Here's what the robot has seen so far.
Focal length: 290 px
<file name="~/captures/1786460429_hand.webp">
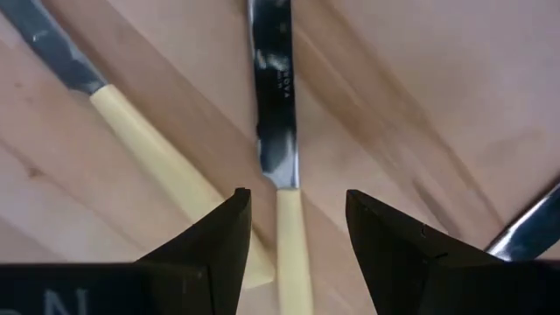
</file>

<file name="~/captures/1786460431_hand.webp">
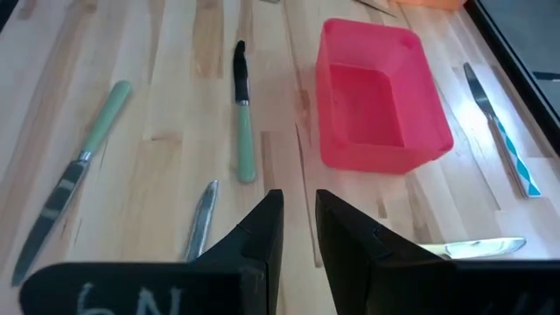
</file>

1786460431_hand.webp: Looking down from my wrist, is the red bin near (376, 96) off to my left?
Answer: No.
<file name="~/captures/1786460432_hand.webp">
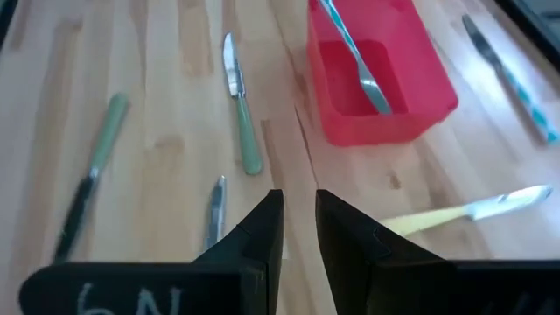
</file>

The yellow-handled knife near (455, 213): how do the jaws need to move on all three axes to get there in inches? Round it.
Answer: 6 in to the right, 4 in down, 6 in forward.
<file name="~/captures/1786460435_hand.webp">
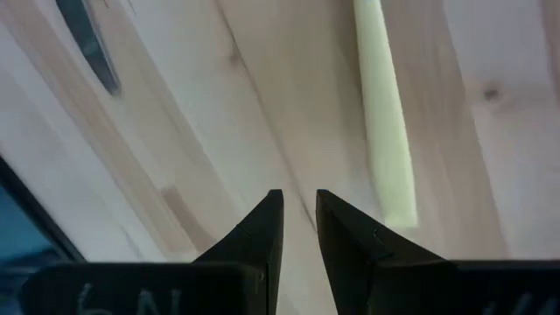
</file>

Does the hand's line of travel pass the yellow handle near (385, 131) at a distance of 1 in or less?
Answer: No.
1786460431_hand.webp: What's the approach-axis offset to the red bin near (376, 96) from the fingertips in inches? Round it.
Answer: 12 in.
